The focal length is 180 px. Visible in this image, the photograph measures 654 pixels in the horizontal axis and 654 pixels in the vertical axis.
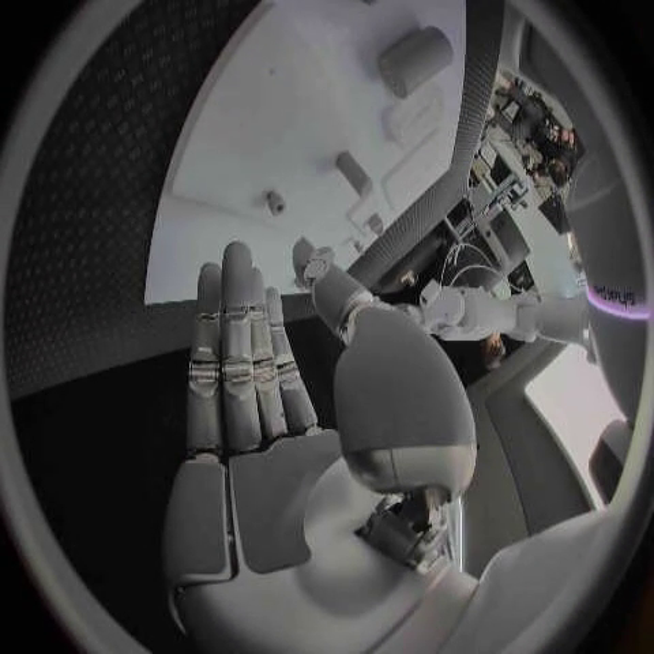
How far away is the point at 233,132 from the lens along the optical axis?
0.265 feet

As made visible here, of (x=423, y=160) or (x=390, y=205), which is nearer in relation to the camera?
(x=423, y=160)

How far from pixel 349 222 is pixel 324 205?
7.7cm

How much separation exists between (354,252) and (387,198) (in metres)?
0.122

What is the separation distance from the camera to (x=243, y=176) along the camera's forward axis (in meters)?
0.110

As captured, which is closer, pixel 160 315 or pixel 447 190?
pixel 160 315

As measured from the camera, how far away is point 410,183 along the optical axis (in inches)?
10.16

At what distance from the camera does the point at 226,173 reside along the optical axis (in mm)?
100

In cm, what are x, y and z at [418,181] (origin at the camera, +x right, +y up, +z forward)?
(17.2, 20.7, 26.8)

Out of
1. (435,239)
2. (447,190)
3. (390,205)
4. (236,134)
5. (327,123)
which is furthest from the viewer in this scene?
(435,239)

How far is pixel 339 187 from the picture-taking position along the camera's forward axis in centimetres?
18.6

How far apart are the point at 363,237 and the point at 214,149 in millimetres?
296

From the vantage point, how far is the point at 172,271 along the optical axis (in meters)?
0.134

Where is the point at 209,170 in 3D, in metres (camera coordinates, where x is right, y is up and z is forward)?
(-0.076, 0.081, 0.090)

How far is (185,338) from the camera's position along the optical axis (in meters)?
0.234

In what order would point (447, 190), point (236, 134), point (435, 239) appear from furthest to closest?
point (435, 239) > point (447, 190) > point (236, 134)

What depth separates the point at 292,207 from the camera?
16.9 cm

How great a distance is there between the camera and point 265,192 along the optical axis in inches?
5.24

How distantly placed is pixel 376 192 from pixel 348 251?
0.120m

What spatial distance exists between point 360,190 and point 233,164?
0.101 metres

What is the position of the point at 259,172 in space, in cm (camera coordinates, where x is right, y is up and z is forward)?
(-4.9, 9.2, 11.5)

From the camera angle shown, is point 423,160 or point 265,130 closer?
point 265,130

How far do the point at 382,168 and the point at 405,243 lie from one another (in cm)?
42.3
